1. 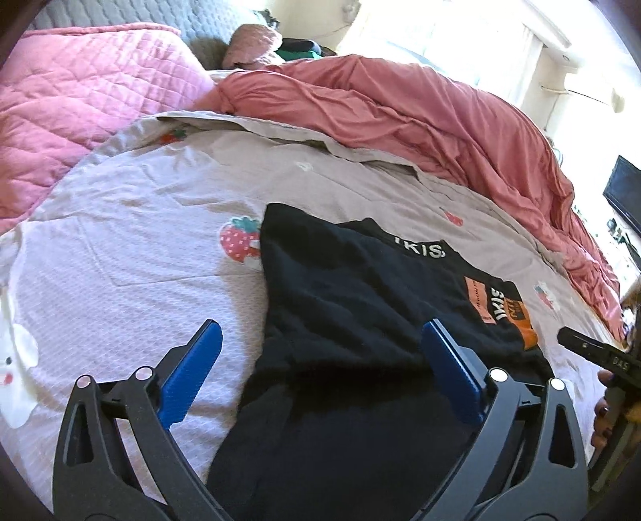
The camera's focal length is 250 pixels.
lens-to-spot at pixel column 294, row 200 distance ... 32.8 cm
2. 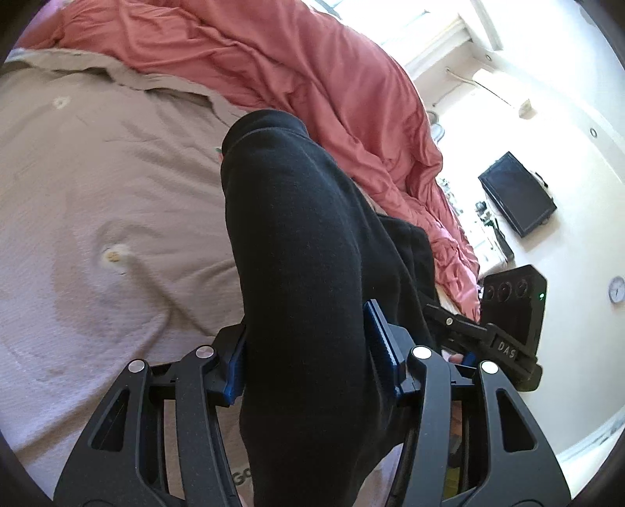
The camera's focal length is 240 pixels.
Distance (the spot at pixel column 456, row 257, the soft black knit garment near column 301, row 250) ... 98.0 cm
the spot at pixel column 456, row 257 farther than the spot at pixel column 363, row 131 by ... 25.0 cm
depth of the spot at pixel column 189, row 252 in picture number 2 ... 21.7 cm
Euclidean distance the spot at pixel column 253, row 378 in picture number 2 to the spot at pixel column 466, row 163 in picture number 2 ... 278.3 cm
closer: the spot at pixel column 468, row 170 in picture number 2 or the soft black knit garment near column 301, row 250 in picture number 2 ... the soft black knit garment near column 301, row 250 in picture number 2
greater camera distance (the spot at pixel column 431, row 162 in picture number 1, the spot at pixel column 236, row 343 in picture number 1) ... the spot at pixel column 431, row 162 in picture number 1
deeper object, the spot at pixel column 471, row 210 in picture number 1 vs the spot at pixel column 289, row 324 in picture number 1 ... the spot at pixel column 471, row 210 in picture number 1
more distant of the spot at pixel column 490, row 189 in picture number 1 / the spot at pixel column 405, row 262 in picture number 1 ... the spot at pixel column 490, row 189 in picture number 1
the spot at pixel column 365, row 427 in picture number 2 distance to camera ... 7.8 cm
